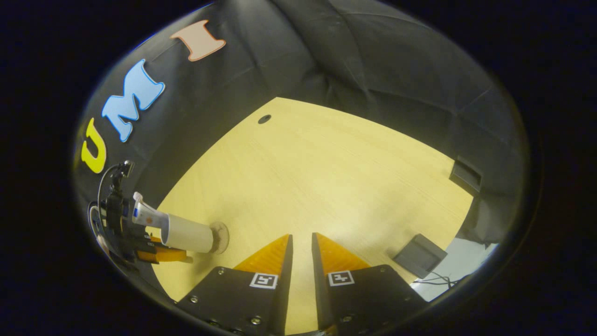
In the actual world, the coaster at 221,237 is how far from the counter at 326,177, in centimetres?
27.1

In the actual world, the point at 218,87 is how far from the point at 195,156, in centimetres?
36.7

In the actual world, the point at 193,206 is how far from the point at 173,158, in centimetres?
32.5

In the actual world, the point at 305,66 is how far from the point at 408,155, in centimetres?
60.3

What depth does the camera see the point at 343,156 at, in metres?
0.277

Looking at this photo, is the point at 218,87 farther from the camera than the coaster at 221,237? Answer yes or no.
yes

